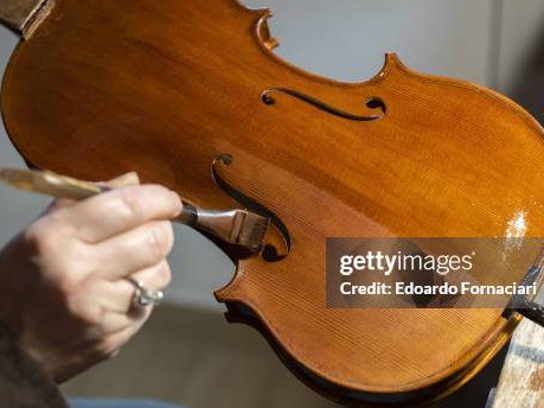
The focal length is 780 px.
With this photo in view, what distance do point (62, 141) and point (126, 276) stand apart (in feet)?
0.84

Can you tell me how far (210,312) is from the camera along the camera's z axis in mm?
1644

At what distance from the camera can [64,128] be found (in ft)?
2.26

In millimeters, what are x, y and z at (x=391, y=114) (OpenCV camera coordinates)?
(100, -75, 651)

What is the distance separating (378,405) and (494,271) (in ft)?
0.41

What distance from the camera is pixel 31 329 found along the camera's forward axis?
0.46 meters

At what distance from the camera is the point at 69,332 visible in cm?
47

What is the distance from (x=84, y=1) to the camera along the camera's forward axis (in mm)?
748

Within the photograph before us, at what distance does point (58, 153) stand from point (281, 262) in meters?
0.23

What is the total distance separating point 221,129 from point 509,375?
0.98ft

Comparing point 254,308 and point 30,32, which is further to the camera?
point 30,32

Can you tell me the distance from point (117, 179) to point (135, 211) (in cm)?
6

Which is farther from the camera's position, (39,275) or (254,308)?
(254,308)

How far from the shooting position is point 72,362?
49 cm

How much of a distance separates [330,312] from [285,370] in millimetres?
1026

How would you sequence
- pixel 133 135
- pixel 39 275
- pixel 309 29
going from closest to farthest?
1. pixel 39 275
2. pixel 133 135
3. pixel 309 29

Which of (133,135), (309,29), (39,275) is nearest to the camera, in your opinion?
(39,275)

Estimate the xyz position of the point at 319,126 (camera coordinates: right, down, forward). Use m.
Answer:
(0.04, -0.07, 0.65)

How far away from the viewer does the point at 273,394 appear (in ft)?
4.99

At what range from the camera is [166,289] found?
5.38 ft

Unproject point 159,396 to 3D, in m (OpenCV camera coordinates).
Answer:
(-0.22, 0.38, 1.55)

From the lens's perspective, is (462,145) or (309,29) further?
(309,29)

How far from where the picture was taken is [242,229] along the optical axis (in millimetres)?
588
